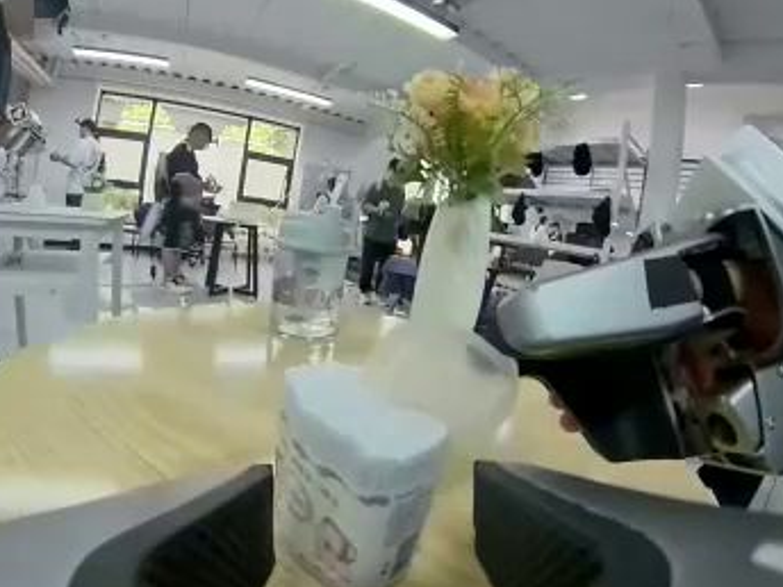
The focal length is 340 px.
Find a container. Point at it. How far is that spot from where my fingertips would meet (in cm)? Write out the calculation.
Where the fingertips would meet: at (406, 457), depth ≈ 11.0 cm
Container: at (310, 260), depth ≈ 39.6 cm
Ahead = object depth − fingertip depth = 39.6 − 11.0 = 28.6 cm
Right of the fingertips ≈ -9.3 cm
Down from the fingertips ≈ -10.1 cm
Distance = √(ahead² + right² + down²) = √(28.6² + (-9.3)² + (-10.1)²) = 31.7 cm
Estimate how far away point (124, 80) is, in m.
4.066
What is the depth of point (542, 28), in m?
2.393
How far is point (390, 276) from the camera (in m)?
3.105
